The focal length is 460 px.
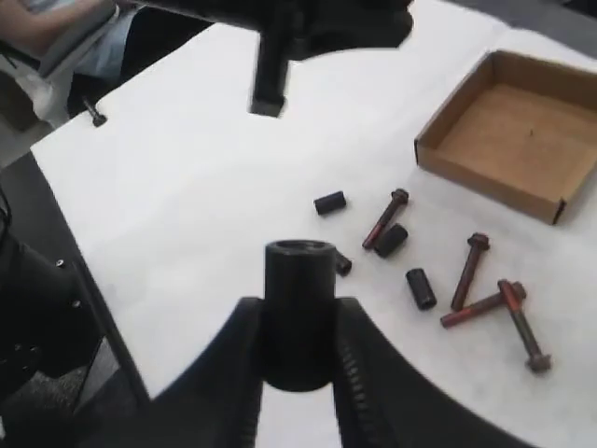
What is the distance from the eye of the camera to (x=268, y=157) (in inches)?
22.89

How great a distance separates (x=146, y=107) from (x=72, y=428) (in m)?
0.452

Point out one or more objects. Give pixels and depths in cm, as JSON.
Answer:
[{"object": "white worktop", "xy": [187, 187], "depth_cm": 58.8}, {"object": "black sleeve", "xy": [298, 281], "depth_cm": 10.6}]

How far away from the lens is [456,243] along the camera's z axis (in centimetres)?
45.0

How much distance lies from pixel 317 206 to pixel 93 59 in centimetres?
90.3

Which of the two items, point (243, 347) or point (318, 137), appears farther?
point (318, 137)

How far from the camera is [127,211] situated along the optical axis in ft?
1.934

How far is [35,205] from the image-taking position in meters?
0.638

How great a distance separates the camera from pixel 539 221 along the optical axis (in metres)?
0.440

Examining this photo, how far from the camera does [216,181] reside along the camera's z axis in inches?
22.85

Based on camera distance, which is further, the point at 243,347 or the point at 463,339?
the point at 463,339

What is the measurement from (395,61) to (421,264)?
1.013 feet

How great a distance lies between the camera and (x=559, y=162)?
0.470 m

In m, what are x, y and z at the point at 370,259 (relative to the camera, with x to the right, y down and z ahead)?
(0.074, 0.056, 0.463)

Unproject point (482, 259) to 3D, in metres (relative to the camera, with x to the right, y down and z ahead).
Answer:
(0.175, 0.052, 0.434)

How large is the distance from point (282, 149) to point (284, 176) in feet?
0.148

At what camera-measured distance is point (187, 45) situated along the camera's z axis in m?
0.781
